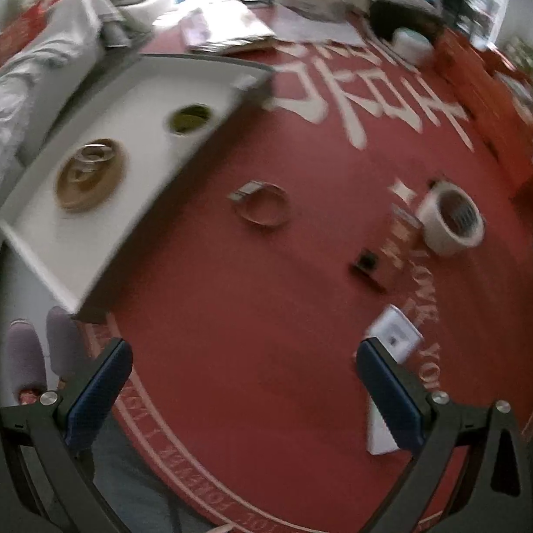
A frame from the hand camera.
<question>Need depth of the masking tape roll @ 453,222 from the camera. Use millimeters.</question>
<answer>180 mm</answer>
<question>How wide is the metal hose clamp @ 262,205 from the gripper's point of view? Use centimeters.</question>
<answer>4.9 cm</answer>
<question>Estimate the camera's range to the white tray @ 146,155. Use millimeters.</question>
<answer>230 mm</answer>
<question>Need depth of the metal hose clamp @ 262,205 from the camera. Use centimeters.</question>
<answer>20.2 cm</answer>
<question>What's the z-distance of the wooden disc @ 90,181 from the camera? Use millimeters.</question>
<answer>213 mm</answer>
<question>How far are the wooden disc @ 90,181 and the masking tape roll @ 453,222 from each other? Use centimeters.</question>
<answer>33.3 cm</answer>
